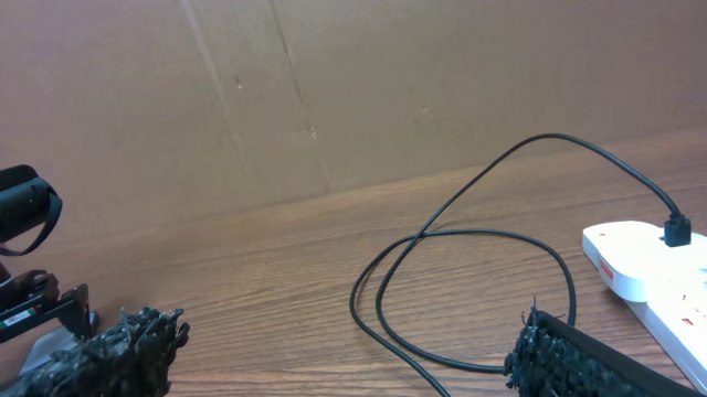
The lateral shift required before the jaws line up with the white power strip located at (654, 274) is 21.9 centimeters to the right.
Along where the gripper points, the separation between its tips and the white power strip located at (654, 274) is 14.0 centimeters.
Projected onto the approach axis, the distance from the fingertips to the plug located at (678, 229) comes to 15.3 centimeters.
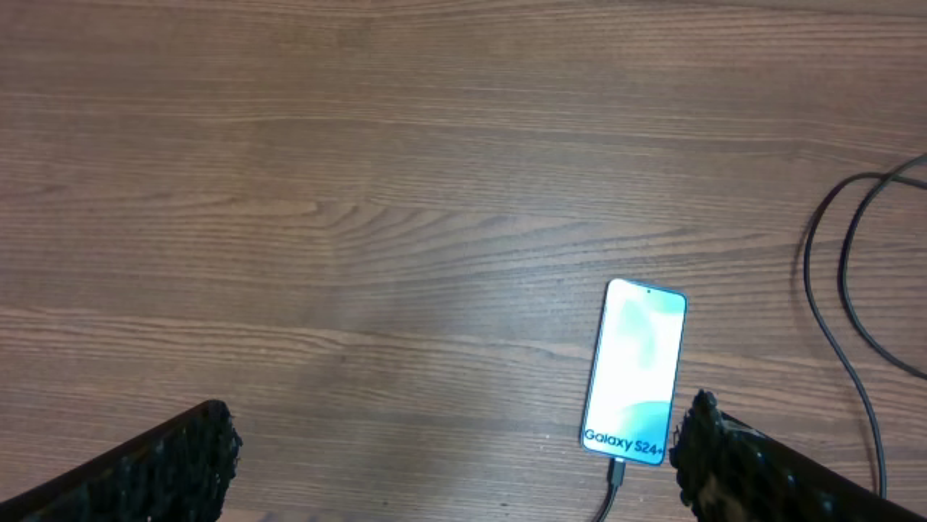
The lateral shift required before the jaws line up with the phone located at (632, 383) is 15.3 centimeters to the right.
Along where the gripper points, the separation between its tips and the phone located at (632, 383) is 26.6 centimeters.
